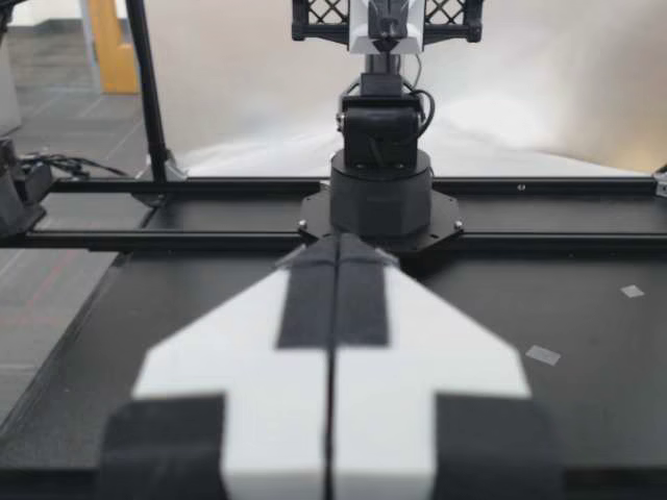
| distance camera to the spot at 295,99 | 1.014m. |
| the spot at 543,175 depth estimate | 1.029m. |
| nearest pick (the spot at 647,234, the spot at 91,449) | The spot at 91,449. |
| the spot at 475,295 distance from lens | 0.713m. |
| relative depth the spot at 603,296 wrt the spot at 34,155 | -0.255m. |
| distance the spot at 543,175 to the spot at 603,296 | 0.367m. |
